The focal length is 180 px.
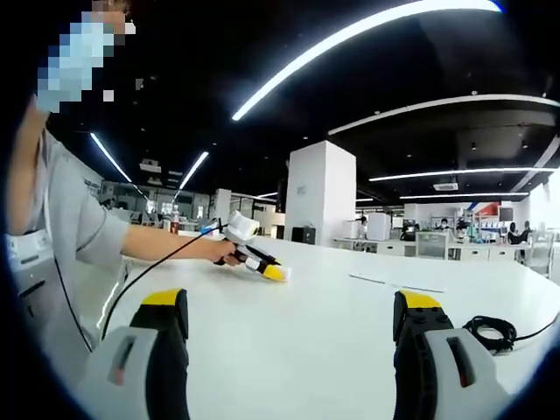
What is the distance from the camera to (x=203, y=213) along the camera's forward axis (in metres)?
5.63

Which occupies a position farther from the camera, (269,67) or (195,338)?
(269,67)

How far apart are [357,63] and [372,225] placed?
224.5 cm

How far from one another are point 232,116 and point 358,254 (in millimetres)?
2850

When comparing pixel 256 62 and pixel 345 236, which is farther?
pixel 345 236

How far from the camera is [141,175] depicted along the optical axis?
16.274 feet

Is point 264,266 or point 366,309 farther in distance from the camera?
point 264,266

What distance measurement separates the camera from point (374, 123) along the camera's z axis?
2734 millimetres

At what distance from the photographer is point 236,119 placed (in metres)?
2.74

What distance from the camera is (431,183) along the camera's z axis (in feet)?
14.71

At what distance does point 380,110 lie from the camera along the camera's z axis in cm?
230.9

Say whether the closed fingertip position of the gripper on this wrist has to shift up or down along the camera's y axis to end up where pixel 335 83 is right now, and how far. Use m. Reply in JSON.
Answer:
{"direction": "up", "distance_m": 1.833}

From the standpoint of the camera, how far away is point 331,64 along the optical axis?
66.37 inches

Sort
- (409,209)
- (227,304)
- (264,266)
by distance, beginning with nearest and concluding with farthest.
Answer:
(227,304) → (264,266) → (409,209)

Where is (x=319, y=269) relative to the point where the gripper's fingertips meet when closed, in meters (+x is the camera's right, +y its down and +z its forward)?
(0.087, 0.133, 0.472)

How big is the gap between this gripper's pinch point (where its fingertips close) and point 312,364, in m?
0.10

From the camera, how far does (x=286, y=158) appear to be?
14.913 ft

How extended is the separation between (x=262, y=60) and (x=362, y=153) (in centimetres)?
296.9

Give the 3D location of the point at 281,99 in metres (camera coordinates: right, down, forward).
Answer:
(-0.141, -1.770, 2.468)

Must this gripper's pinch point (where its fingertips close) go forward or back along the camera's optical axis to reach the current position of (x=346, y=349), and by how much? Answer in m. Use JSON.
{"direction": "forward", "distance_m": 0.036}

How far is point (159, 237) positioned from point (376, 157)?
443.8cm

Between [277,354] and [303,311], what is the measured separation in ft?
0.41

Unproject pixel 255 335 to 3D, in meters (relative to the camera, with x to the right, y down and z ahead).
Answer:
(-0.042, 0.150, 0.189)

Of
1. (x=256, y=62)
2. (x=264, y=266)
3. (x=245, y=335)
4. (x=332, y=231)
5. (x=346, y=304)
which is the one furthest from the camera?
(x=332, y=231)

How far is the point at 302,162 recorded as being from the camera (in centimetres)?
379.8

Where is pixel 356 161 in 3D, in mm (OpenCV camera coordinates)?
(1641, -1304, 4276)

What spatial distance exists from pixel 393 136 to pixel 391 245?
2.14 metres
